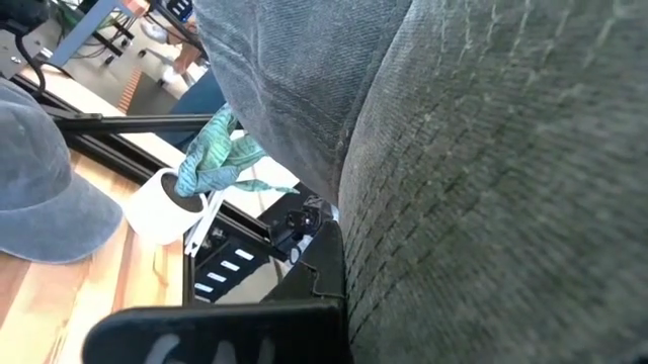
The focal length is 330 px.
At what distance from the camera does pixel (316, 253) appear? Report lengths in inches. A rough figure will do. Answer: About 3 in.
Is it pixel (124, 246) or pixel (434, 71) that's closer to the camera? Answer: Pixel (434, 71).
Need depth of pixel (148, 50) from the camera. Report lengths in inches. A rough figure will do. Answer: About 129 in.
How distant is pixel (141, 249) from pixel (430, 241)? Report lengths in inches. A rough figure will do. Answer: About 20 in.
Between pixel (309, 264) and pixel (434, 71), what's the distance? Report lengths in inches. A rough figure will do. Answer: About 2 in.
